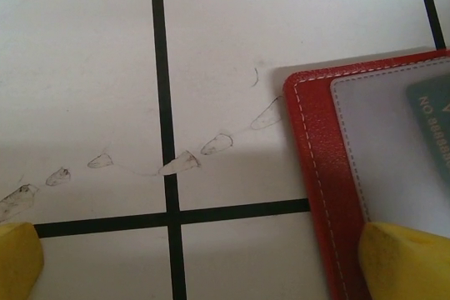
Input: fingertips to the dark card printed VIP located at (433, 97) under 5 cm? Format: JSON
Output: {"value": false}
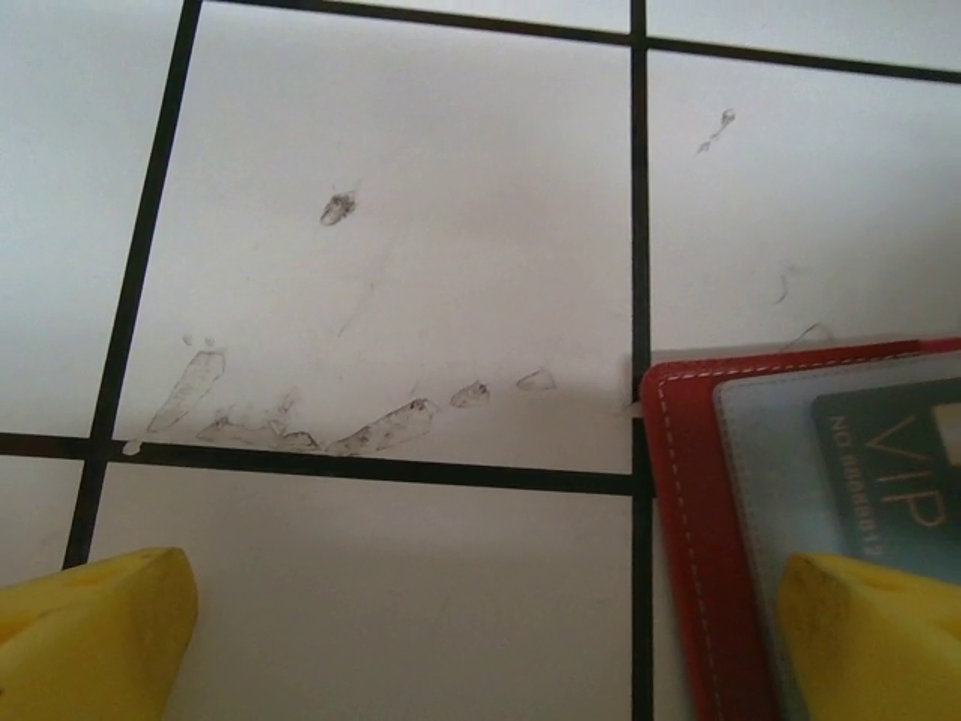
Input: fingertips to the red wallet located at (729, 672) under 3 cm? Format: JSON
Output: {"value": false}
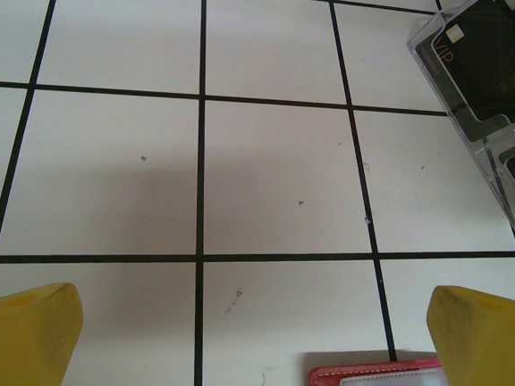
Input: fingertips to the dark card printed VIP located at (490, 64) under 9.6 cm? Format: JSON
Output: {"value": false}
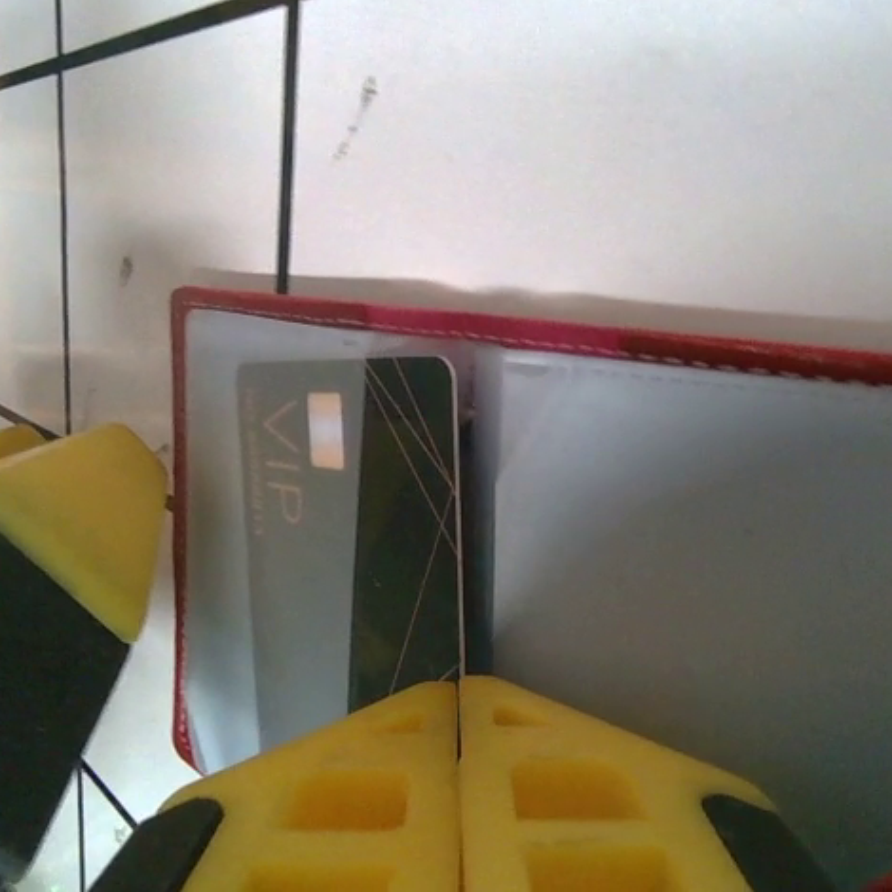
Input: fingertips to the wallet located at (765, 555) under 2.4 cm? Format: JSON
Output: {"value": false}
